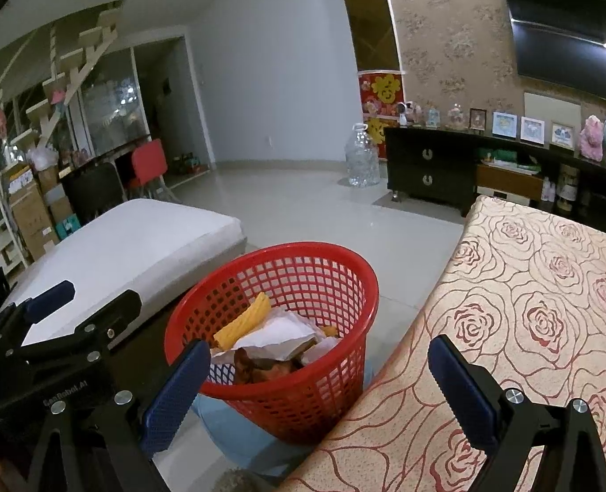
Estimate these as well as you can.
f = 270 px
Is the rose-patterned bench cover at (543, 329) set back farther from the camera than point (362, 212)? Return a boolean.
false
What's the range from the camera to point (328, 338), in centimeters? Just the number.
27.6
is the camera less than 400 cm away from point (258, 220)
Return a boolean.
true
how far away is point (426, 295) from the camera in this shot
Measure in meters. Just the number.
0.845
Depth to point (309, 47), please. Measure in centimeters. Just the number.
179.5
